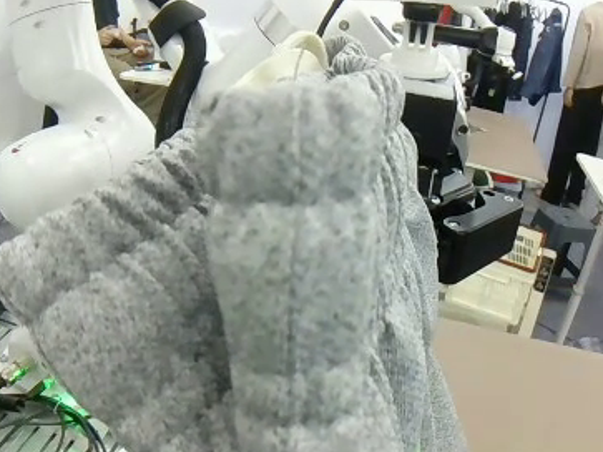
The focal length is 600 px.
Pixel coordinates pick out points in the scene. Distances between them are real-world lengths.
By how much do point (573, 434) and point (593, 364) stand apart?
186 mm

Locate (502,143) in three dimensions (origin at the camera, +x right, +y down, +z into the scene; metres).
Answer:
(0.863, -0.367, 2.495)

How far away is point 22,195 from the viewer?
0.674m

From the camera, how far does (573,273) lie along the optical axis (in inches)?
120.75

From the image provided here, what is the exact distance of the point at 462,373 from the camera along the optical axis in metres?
0.765

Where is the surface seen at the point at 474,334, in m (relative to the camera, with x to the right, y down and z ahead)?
(0.257, 0.162, 0.862)

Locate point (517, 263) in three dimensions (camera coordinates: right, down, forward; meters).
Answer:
(0.676, 0.113, 1.802)

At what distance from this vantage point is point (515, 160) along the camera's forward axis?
7.469 ft

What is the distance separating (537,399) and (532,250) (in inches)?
47.77

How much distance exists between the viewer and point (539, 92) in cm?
394.1

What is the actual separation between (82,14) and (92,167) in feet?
0.637

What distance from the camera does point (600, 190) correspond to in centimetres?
169.9

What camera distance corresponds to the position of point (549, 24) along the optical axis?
3776 millimetres

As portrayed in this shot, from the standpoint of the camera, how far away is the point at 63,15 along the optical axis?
67.7cm

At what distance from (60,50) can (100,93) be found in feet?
0.253

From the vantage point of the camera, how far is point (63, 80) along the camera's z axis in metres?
0.703

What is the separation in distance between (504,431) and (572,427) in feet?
0.327
